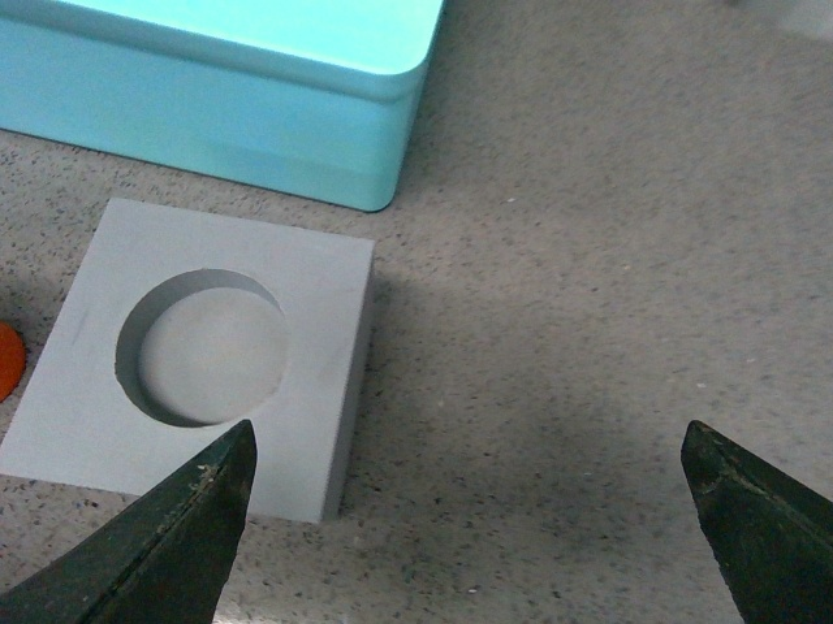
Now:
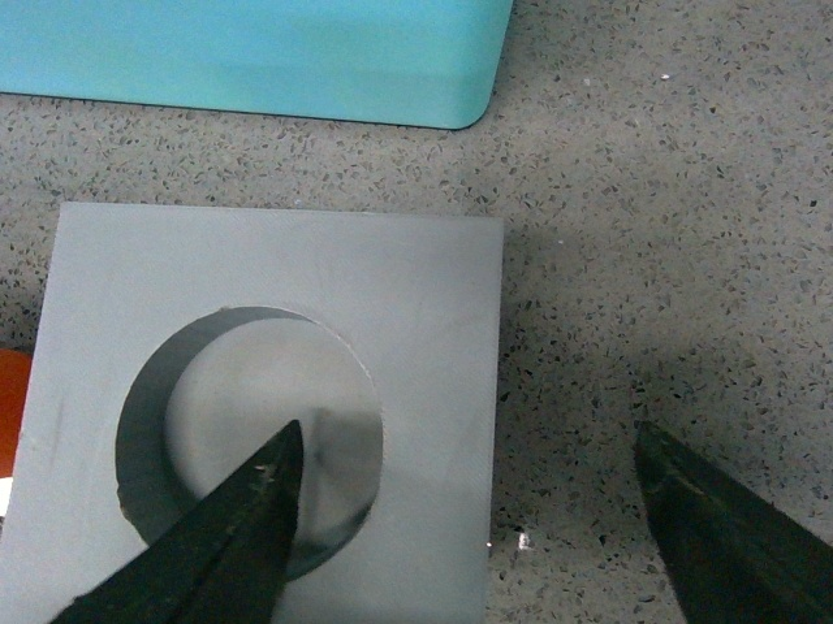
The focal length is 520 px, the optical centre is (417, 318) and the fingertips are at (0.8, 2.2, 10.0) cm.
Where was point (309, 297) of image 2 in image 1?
[257, 268]
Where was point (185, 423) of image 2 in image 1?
[158, 344]
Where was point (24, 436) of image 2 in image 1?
[56, 327]
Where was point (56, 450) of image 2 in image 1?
[77, 338]
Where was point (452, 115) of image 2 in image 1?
[366, 201]
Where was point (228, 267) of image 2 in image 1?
[210, 246]
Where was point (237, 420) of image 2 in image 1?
[192, 348]
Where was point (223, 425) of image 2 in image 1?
[182, 350]
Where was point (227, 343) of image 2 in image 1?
[196, 299]
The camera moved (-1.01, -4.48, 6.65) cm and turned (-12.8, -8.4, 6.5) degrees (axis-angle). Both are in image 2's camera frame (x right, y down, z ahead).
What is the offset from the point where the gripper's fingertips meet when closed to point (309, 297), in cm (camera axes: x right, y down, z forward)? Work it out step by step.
Same point in image 1: (257, 268)
Lens distortion: small
With the camera's turn undone = (257, 268) rotated by (12.8, 8.4, -6.5) degrees = (321, 165)
Parallax in y = 165 - 297 = -132 px
Pixels from centre = 165 - 318 = -153 px
Depth = (focal length × move down - pixels from centre × move ahead) / parallax = (520 × (-4.48) - (-153) × 6.65) / (-132) = (-2329.6 - (-1017.45)) / (-132) = -1312.15 / (-132) = 9.9 cm
Right of the camera = (x - centre x) × depth / focal length = (309 - 417) × 9.9 / 520 = -2.1 cm
Down from the camera = (y - centre y) × depth / focal length = (297 - 318) × 9.9 / 520 = -0.4 cm
Offset = (right, down, depth) - fingertips = (-2.1, -0.4, 9.9) - (0.8, 2.2, 10.0) = (-2.9, -2.6, -0.1) cm
Would the fingertips close on that exact spot? no
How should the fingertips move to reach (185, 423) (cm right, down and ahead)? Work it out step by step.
Same point in image 1: (158, 344)
Lens distortion: small
With the camera's turn undone = (158, 344) rotated by (12.8, 8.4, -6.5) degrees = (244, 253)
Parallax in y = 253 - 423 = -170 px
Pixels from centre = 253 - 318 = -65 px
Depth = (focal length × move down - pixels from centre × move ahead) / parallax = (520 × (-4.48) - (-65) × 6.65) / (-170) = (-2329.6 - (-432.25)) / (-170) = -1897.35 / (-170) = 11.2 cm
Right of the camera = (x - centre x) × depth / focal length = (185 - 417) × 11.2 / 520 = -5.0 cm
Down from the camera = (y - centre y) × depth / focal length = (423 - 318) × 11.2 / 520 = 2.3 cm
Offset = (right, down, depth) - fingertips = (-5.0, 2.3, 11.2) - (0.8, 2.2, 10.0) = (-5.8, 0.1, 1.2) cm
Would the fingertips close on that exact spot? no
